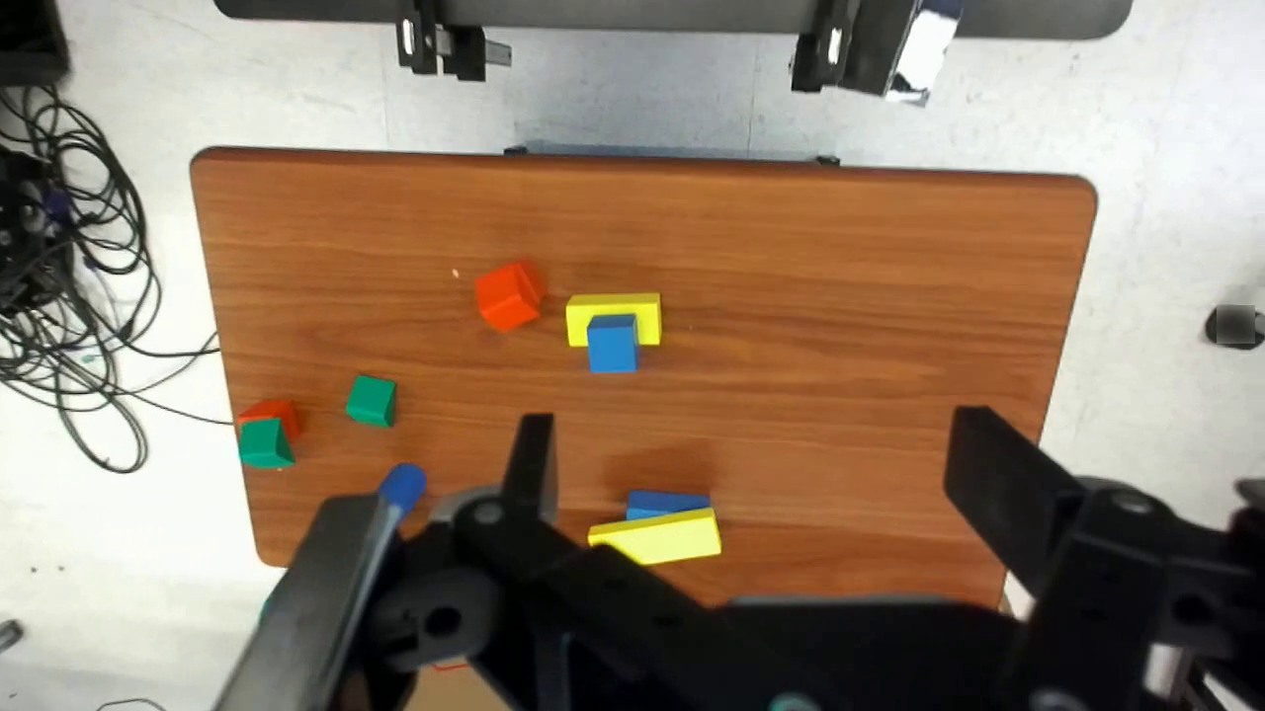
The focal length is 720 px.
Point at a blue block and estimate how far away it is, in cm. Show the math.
Position in the image: (613, 329)
Endpoints: (611, 315), (614, 372)
Size in pixels = √((614 − 611)² + (372 − 315)²) = 57 px
Physical size ≈ 3.6 cm
Distance = focal length × physical size ÷ size in pixels = 720 × 3.6 ÷ 57 = 45.5 cm
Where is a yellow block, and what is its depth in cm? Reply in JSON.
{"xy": [674, 536], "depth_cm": 50.1}
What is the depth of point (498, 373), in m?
0.524
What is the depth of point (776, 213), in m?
0.460
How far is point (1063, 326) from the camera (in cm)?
45.8
